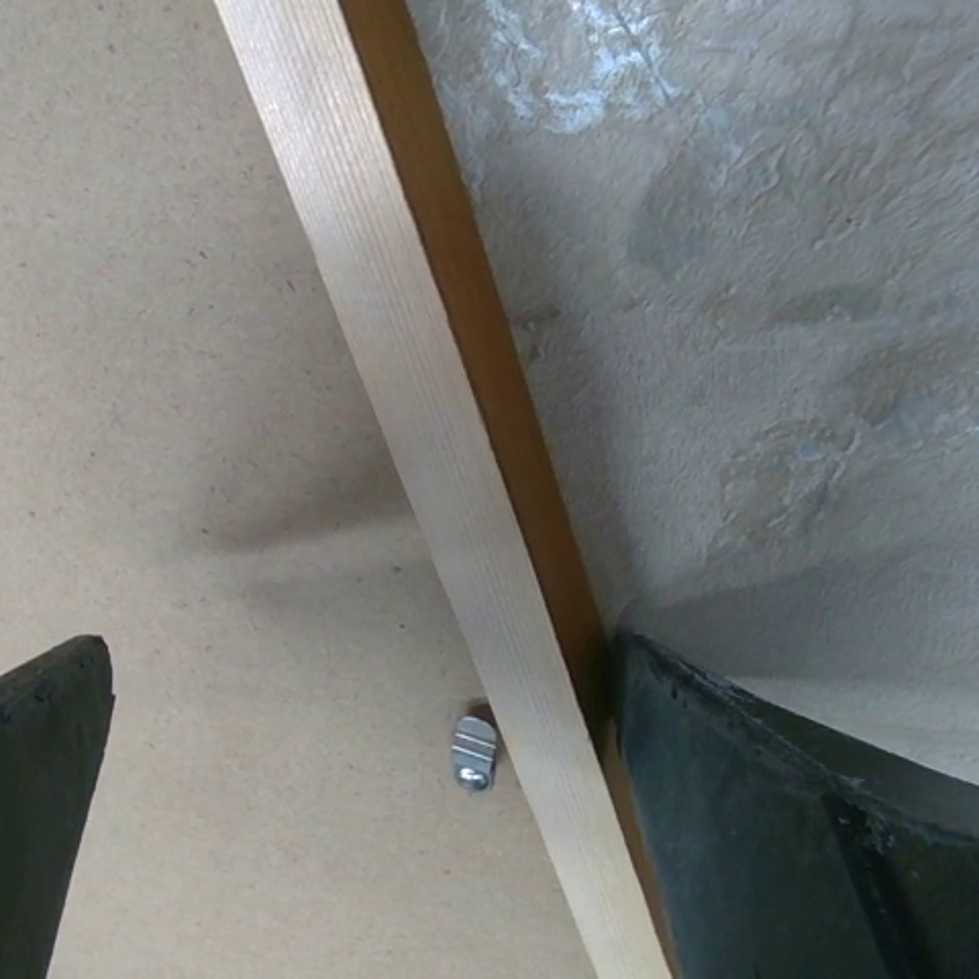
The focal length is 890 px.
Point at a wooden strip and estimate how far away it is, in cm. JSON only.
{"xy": [337, 76], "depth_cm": 10.7}
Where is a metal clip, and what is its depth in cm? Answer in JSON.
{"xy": [476, 743], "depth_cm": 16.6}
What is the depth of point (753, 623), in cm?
13.9
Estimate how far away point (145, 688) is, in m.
0.20
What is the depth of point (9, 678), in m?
0.12
